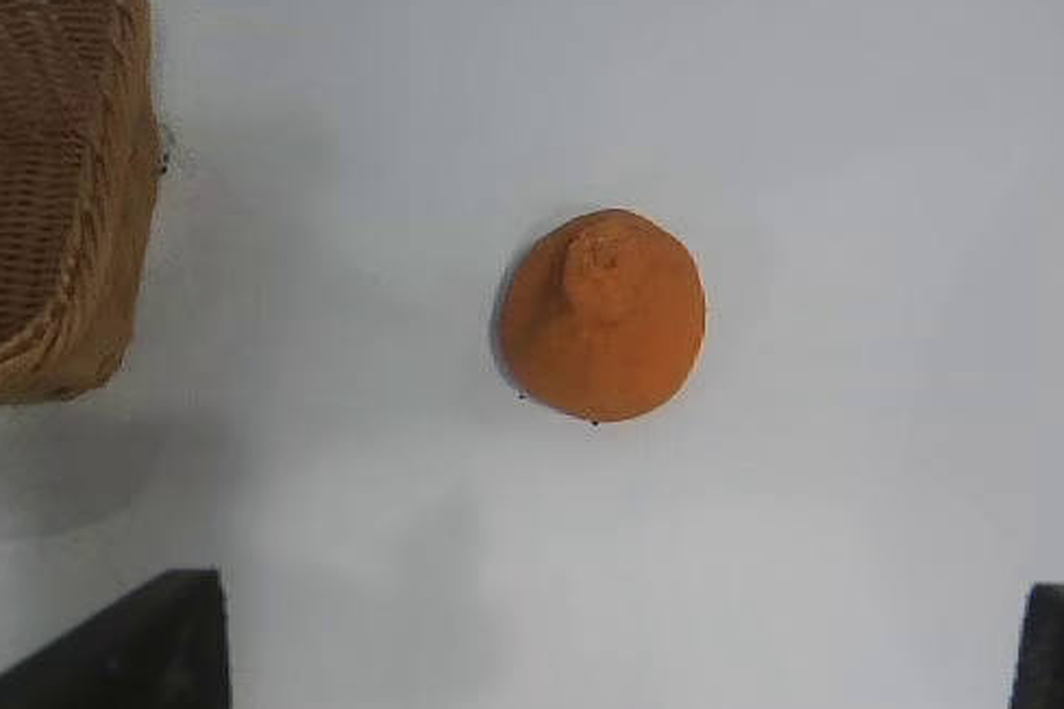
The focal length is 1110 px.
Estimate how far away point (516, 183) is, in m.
0.43
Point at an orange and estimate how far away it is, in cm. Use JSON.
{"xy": [603, 314], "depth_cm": 37.1}
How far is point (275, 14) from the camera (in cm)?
45.5
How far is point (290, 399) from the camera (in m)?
0.42
